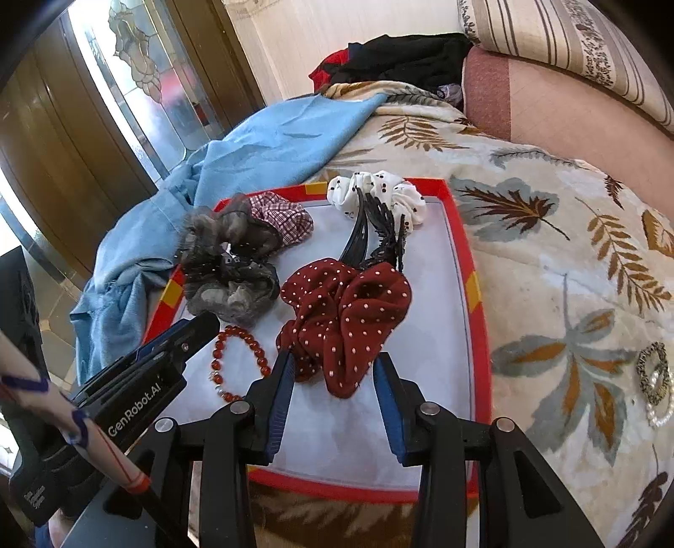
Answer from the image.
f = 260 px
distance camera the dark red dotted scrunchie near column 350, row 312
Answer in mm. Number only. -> 129
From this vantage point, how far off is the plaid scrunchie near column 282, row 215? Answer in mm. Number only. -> 225
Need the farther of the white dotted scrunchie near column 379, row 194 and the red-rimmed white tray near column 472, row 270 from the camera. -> white dotted scrunchie
